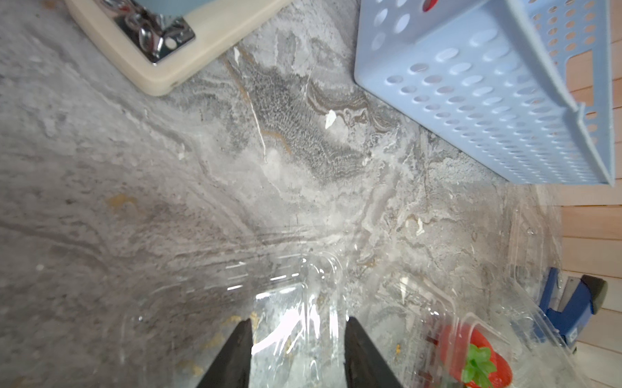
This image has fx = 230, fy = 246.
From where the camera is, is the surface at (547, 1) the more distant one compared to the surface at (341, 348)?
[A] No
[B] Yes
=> B
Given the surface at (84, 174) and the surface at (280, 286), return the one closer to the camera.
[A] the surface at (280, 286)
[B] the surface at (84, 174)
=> B
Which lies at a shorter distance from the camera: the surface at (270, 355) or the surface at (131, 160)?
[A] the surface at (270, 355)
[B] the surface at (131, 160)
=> B
